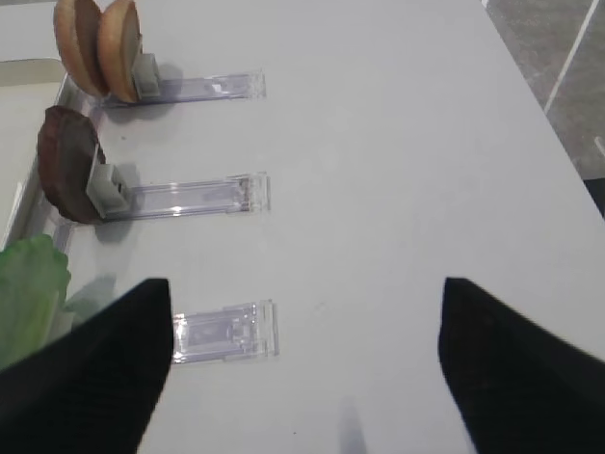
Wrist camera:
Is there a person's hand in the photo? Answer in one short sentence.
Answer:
No, there isn't a person's hand in view.
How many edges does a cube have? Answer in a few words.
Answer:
Twelve edges
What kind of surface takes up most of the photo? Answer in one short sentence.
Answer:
It is a plain, smooth, pale grey or white tabletop.
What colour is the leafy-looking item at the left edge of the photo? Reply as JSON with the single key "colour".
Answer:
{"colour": "green"}
camera to the lettuce at (30,294) distance pls
Answer in a sentence.
Answer:
The lettuce at (30,294) is at a depth of 28.5 centimeters.
I'd like the distance from the camera to the spot at (573,105). Answer in a sentence.
Answer:
Relative to the camera, the spot at (573,105) sits at a depth of 148.5 centimeters.
